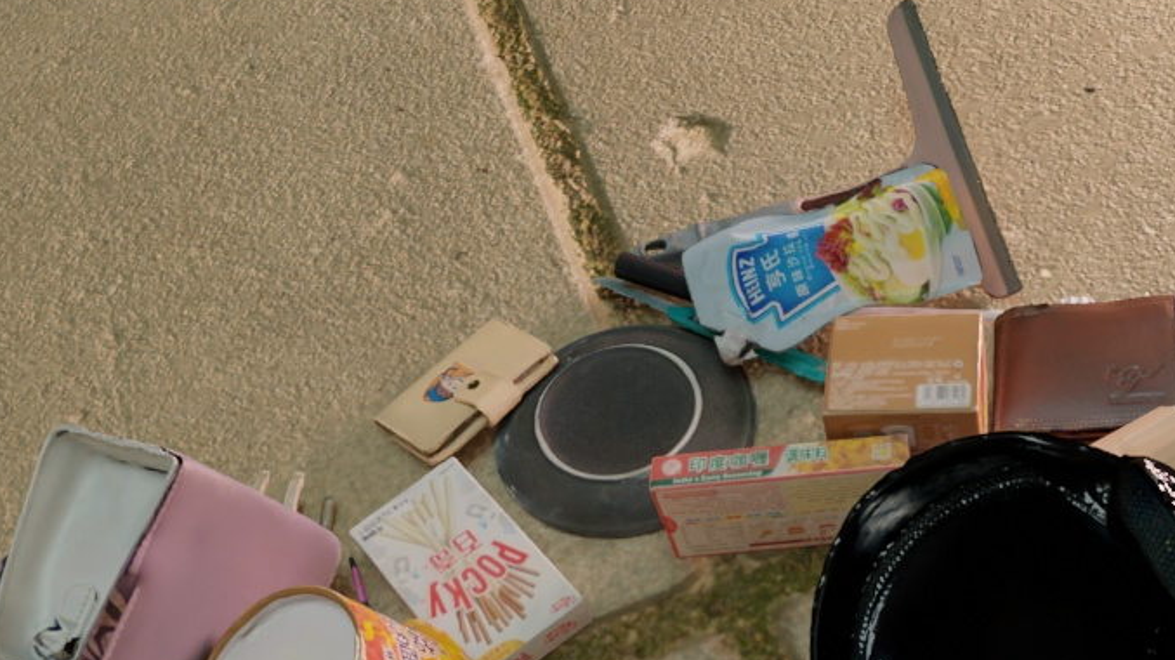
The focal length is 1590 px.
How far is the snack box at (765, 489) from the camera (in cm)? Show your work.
Endpoints: (650, 481), (910, 457)
Actual span ≈ 15.9 cm
Span in the image = sqrt((910 - 650)^2 + (481 - 457)^2) = 261 px
Distance from the camera = focal length * actual span / span in the image = 1590 * 15.9 / 261 = 96.9 cm
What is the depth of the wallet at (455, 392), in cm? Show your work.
Endpoints: (402, 448), (536, 336)
Actual span ≈ 11.9 cm
Span in the image = sqrt((536 - 402)^2 + (448 - 336)^2) = 175 px
Distance from the camera = focal length * actual span / span in the image = 1590 * 11.9 / 175 = 108.1 cm
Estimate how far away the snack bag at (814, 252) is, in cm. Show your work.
Endpoints: (693, 309), (964, 216)
Actual span ≈ 19.3 cm
Span in the image = sqrt((964 - 693)^2 + (309 - 216)^2) = 287 px
Distance from the camera = focal length * actual span / span in the image = 1590 * 19.3 / 287 = 106.9 cm
